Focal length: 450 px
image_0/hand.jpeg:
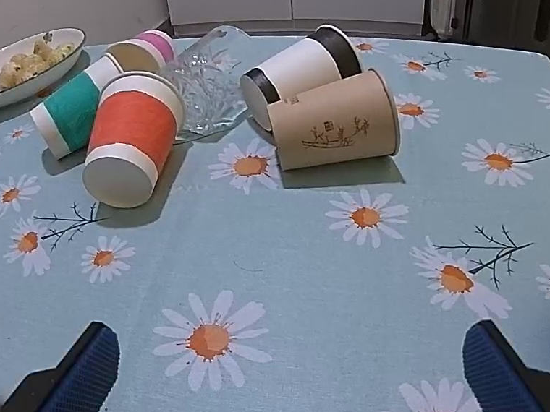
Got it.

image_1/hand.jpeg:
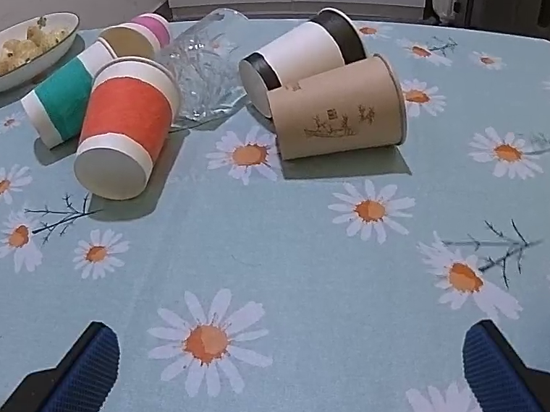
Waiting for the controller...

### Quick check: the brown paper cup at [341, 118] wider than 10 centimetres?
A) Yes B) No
B) No

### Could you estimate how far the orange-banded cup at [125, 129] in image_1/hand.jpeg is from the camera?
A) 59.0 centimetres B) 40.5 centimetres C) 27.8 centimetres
C) 27.8 centimetres

